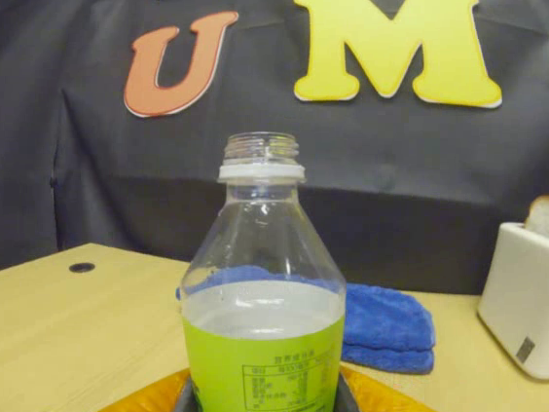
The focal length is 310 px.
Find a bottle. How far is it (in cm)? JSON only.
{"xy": [262, 293], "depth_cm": 9.3}
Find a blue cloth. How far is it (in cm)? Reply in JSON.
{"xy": [387, 329], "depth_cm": 32.3}
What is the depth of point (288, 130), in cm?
51.9
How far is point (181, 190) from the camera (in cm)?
63.3
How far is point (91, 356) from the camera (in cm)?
28.2
